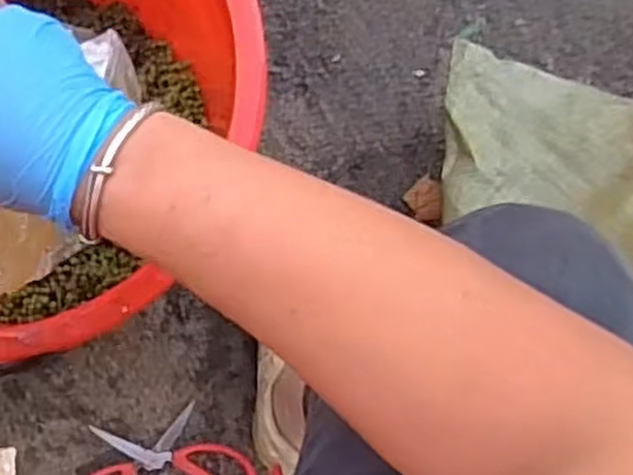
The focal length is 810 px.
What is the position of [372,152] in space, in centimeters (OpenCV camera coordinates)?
(5.1, -8.4, 84.4)

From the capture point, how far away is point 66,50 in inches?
12.98

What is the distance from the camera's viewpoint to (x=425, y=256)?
314 millimetres

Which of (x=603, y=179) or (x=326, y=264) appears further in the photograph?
(x=603, y=179)

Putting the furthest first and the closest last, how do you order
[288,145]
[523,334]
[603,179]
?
[288,145] → [603,179] → [523,334]

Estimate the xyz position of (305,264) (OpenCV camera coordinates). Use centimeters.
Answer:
(-0.6, 1.1, 30.6)

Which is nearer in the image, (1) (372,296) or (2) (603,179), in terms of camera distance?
(1) (372,296)

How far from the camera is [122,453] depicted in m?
0.76

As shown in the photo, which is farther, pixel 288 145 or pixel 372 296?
pixel 288 145

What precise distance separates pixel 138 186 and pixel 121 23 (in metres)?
0.42

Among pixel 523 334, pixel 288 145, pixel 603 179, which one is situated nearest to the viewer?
pixel 523 334

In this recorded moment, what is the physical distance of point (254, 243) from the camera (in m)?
0.31

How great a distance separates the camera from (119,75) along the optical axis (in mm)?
385

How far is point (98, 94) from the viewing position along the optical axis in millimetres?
319

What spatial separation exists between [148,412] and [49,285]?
229mm

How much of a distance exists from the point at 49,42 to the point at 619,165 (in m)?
0.53

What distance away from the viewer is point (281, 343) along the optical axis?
31.4 centimetres

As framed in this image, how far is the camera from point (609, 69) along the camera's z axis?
0.90 metres

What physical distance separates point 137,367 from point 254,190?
510 millimetres

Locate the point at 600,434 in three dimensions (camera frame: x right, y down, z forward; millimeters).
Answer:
(89, 64, 272)

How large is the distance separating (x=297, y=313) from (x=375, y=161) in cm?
54.8

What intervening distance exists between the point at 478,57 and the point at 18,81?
21.94 inches

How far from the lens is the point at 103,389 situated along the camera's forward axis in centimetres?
76.7
